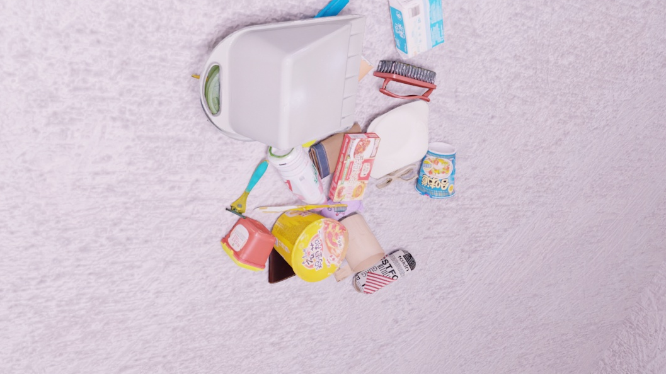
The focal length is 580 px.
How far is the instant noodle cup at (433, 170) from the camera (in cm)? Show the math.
Opposite edges: (435, 142), (435, 198)
Physical span across the view ≈ 13.0 cm
Apparent span = 198 − 142 = 56 px
Depth = focal length × physical span ÷ apparent span = 580 × 13.0 ÷ 56 = 134.6 cm
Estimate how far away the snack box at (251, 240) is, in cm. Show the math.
Opposite edges: (224, 235), (264, 269)
Physical span across the view ≈ 10.2 cm
Apparent span = √((264 − 224)² + (269 − 235)²) = 52 px
Depth = focal length × physical span ÷ apparent span = 580 × 10.2 ÷ 52 = 113.8 cm
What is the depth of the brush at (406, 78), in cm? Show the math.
Opposite edges: (373, 73), (435, 88)
Physical span across the view ≈ 12.9 cm
Apparent span = √((435 − 373)² + (88 − 73)²) = 64 px
Depth = focal length × physical span ÷ apparent span = 580 × 12.9 ÷ 64 = 116.9 cm
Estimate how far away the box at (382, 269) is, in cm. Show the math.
Opposite edges: (357, 289), (411, 254)
Physical span across the view ≈ 16.3 cm
Apparent span = √((411 − 357)² + (289 − 254)²) = 64 px
Depth = focal length × physical span ÷ apparent span = 580 × 16.3 ÷ 64 = 147.7 cm
